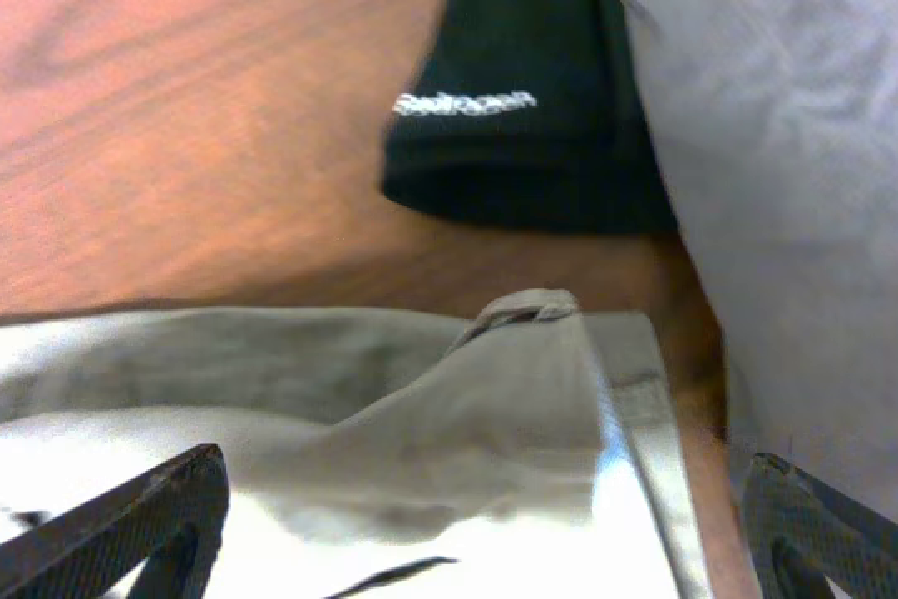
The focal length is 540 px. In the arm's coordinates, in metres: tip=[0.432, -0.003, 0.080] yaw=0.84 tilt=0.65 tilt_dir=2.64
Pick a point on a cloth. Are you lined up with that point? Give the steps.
Cloth: pixel (521, 152)
Going straight down, the gripper lands at: (527, 458)
Offset right in the picture ≈ -0.002 m
Offset up in the picture ≈ 0.102 m
Picture right, in the arm's axes = (cos(yaw), sin(yaw)) = (cos(0.84), sin(0.84)) = (0.667, 0.745)
Picture up, in the arm's axes = (-sin(yaw), cos(yaw)) = (-0.745, 0.667)
Move = offset right × picture right + offset up × picture up = -0.002 × (0.667, 0.745) + 0.102 × (-0.745, 0.667) = (-0.077, 0.067) m
Goal = tip + move = (0.432, -0.003) + (-0.077, 0.067) = (0.355, 0.064) m
Distance to move = √((-0.077)² + 0.067²) = 0.102 m
Lined up (within 0.02 m)? 0.102 ≥ 0.02, so no
